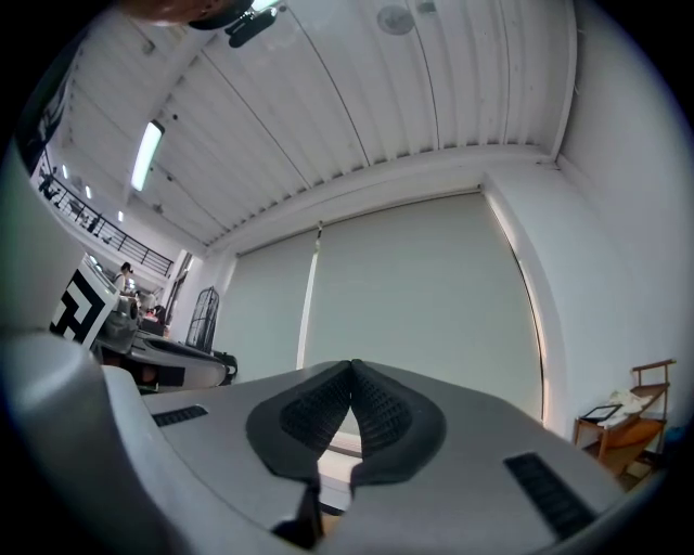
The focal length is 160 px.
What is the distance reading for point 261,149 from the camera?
4.898 feet

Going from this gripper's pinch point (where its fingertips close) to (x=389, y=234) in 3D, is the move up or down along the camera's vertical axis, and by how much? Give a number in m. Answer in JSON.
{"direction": "up", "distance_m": 0.479}

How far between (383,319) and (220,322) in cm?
256.7

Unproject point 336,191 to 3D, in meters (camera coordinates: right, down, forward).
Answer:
(-0.134, -1.006, 1.797)

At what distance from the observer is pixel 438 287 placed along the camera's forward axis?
119.6 centimetres

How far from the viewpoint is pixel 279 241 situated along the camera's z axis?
7.809 ft

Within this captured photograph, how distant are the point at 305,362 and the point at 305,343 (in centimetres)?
18.0

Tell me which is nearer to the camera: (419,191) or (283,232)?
(419,191)

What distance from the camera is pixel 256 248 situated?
102.79 inches

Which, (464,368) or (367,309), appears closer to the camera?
(464,368)

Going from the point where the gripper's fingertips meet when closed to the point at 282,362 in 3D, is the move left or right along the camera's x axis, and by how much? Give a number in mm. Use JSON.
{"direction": "left", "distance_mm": 645}

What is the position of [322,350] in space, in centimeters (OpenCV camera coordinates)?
(-22.3, 64.7, 135.4)

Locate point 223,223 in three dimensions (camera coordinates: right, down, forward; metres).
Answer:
(-2.378, -1.016, 2.625)

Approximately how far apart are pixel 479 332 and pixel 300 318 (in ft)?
5.092

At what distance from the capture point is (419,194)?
5.275ft

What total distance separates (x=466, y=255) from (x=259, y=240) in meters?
2.831

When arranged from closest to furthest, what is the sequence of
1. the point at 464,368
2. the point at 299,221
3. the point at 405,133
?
1. the point at 464,368
2. the point at 405,133
3. the point at 299,221

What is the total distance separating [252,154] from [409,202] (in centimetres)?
195.3

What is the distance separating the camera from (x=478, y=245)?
1187mm

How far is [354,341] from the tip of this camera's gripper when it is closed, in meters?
1.274

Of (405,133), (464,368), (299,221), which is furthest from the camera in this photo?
(299,221)

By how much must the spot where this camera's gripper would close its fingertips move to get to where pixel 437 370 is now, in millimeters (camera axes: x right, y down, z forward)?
(623, 592, 853)

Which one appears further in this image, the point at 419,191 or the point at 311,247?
the point at 311,247

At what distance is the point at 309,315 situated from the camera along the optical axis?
156.3cm

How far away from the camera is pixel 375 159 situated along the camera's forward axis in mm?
1646

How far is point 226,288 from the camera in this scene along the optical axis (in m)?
2.555

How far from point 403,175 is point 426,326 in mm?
1507
